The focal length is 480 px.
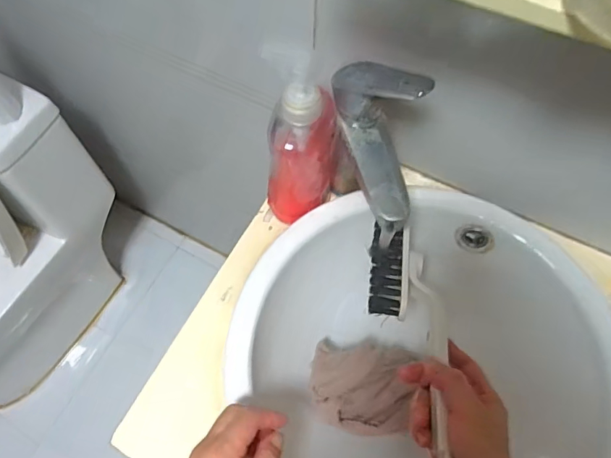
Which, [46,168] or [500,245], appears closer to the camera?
[500,245]

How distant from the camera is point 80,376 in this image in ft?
4.34

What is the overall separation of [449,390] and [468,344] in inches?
6.38

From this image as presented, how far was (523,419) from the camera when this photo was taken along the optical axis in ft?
1.56

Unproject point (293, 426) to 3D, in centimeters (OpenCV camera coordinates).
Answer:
(-1.3, 20.1, 49.4)

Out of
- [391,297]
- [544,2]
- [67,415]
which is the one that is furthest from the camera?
[67,415]

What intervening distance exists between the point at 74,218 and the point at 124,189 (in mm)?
407

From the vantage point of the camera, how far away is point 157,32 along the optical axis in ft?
3.94

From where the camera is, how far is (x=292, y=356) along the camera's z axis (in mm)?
549

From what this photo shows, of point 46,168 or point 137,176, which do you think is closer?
point 46,168

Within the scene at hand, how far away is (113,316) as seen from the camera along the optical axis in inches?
53.47

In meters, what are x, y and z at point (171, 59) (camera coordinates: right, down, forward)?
(-0.366, -0.462, 1.265)

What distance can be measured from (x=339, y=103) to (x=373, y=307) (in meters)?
0.19

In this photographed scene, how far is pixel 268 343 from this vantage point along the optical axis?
515 mm

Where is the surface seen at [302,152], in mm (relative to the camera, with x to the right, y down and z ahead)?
(-3, -78, 480)

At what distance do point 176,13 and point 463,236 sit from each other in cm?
99.4

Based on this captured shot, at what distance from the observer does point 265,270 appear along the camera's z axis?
0.50m

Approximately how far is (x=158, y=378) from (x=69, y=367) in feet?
3.22

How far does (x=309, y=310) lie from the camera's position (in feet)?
1.81

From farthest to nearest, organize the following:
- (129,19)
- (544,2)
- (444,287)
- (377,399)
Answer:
(129,19) > (444,287) > (377,399) > (544,2)

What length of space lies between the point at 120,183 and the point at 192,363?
39.98 inches

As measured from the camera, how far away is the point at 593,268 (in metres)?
0.54

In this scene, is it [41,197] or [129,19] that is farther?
[129,19]
